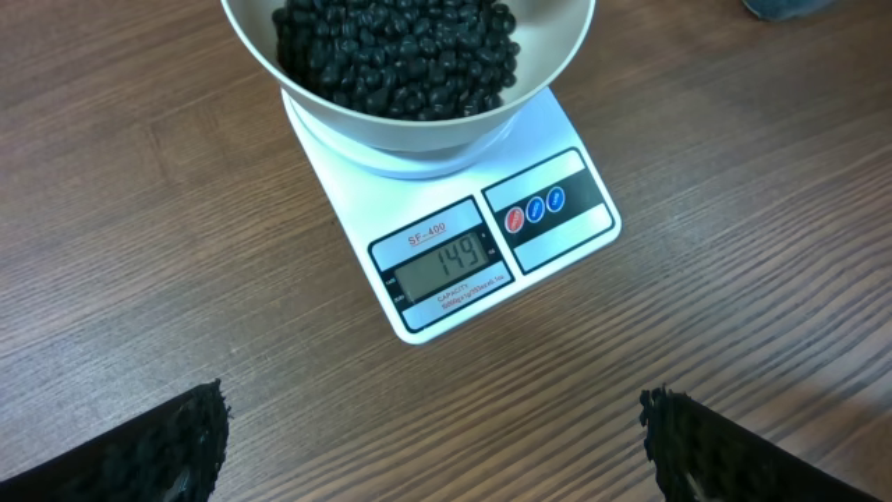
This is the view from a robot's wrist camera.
claw alignment to the bowl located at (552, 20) (m; use signs: + is left and down) = (-0.055, -0.078)
the small white digital scale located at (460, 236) fingertip range (m) = 0.167
depth at the bowl (m) = 0.234
